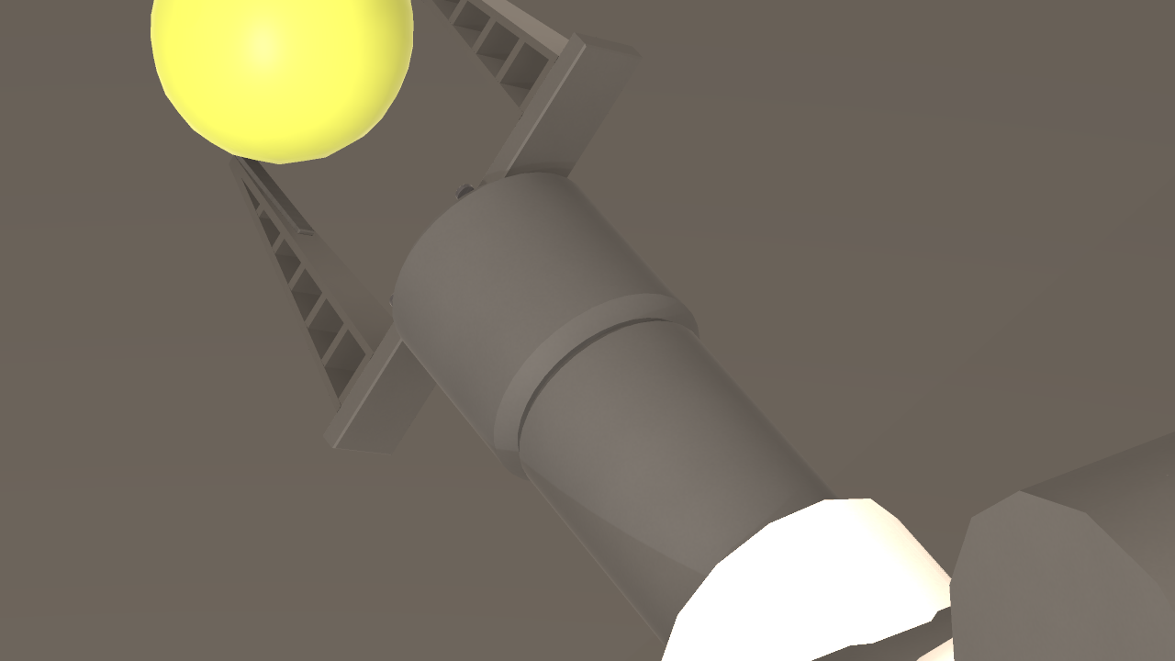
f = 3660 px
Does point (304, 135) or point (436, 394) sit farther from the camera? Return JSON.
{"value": "point (436, 394)"}
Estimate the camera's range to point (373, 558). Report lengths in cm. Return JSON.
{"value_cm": 235}
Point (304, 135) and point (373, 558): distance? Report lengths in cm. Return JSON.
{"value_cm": 139}
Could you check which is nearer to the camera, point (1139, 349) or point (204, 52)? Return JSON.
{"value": "point (204, 52)"}
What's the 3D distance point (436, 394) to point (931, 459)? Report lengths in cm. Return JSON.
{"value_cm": 34}
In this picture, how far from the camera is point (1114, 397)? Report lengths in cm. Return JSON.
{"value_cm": 248}
